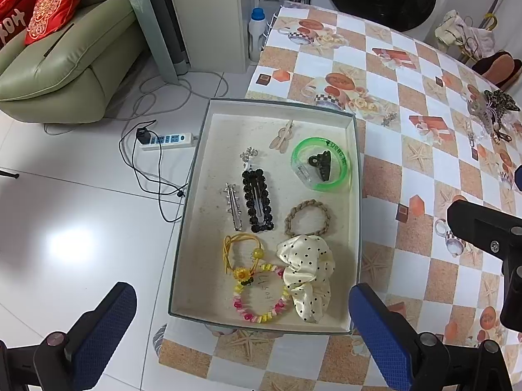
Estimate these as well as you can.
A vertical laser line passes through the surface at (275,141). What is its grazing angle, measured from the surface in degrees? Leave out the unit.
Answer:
87
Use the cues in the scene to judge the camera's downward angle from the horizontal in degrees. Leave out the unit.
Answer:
71
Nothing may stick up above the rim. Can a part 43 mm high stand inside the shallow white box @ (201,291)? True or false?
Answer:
false
